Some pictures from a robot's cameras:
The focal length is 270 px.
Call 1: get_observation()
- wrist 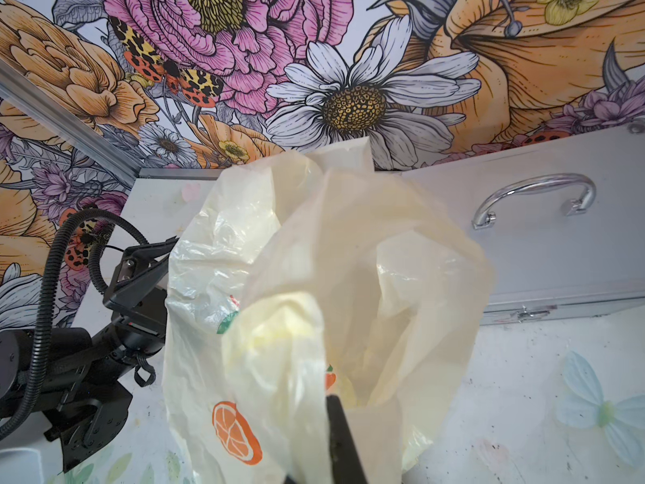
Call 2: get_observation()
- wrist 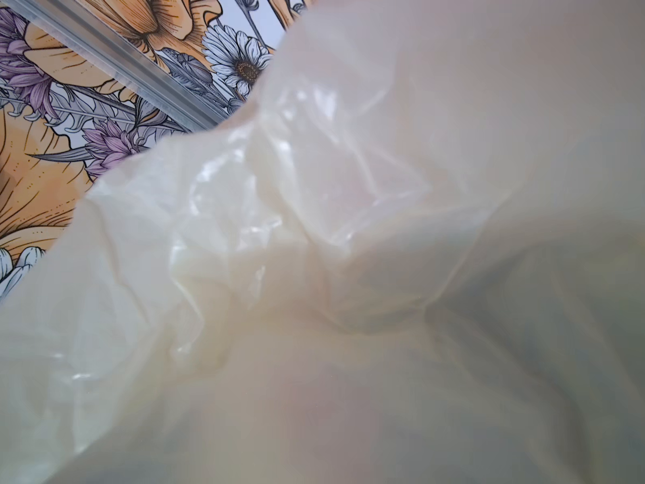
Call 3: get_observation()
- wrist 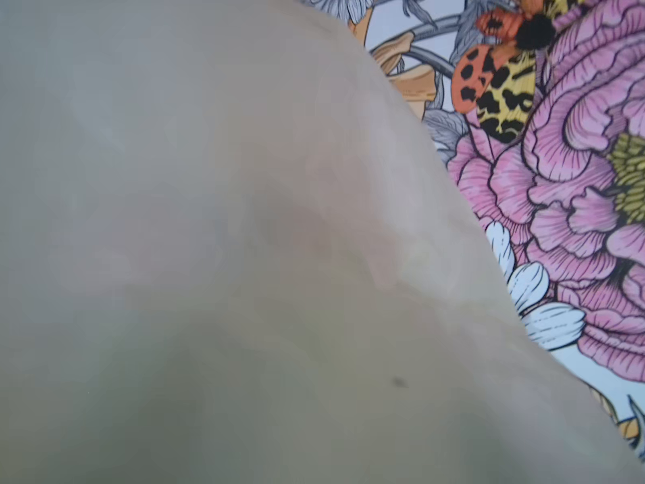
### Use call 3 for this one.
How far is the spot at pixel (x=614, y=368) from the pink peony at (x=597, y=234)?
About 5 inches

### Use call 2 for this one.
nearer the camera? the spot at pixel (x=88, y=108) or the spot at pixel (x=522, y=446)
The spot at pixel (x=522, y=446)

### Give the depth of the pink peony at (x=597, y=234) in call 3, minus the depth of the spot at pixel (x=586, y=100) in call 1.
-4 inches

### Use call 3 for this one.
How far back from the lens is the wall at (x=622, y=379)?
About 9 inches

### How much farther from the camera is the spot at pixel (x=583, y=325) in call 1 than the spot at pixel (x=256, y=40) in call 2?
2 inches

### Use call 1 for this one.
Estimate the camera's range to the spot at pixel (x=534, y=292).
About 10 inches

